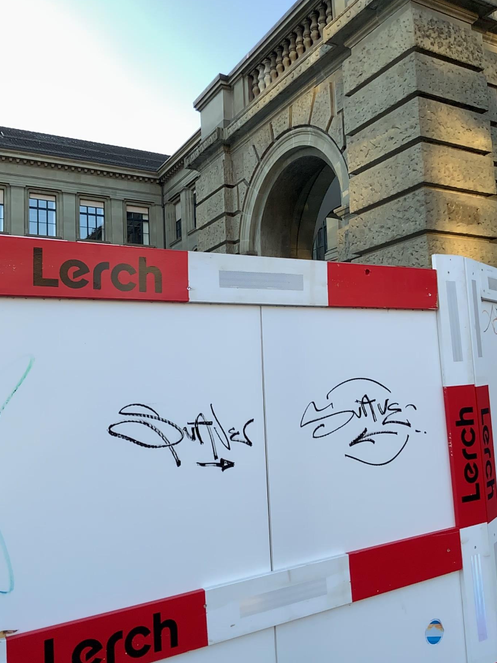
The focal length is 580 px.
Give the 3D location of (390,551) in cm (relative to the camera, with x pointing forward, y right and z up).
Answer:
(194, 47, -73)

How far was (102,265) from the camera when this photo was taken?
155cm

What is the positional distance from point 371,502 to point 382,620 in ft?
1.24

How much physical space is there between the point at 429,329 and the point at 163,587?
1280 mm

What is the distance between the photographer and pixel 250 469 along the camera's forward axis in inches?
68.8

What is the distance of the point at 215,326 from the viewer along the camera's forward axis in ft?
5.68

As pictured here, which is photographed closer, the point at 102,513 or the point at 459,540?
the point at 102,513

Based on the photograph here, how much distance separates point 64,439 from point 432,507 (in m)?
1.31

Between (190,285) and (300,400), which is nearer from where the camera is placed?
(190,285)

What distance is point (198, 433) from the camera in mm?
1673

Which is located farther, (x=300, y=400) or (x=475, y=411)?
(x=475, y=411)

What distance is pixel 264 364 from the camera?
1.80 meters

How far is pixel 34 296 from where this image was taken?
1478 millimetres

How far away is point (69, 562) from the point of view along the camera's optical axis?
146cm

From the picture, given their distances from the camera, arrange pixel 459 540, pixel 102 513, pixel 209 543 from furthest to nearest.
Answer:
1. pixel 459 540
2. pixel 209 543
3. pixel 102 513

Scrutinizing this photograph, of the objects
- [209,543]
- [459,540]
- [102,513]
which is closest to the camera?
[102,513]

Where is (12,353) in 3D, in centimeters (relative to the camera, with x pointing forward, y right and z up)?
(144, -58, -6)

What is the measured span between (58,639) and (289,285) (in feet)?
3.76

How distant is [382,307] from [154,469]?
0.97 metres

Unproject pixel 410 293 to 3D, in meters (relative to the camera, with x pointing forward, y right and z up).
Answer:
(2.11, 0.58, 0.14)

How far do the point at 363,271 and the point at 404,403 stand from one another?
489mm

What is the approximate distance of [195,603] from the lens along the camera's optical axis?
1586mm

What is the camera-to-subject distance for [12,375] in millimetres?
1433
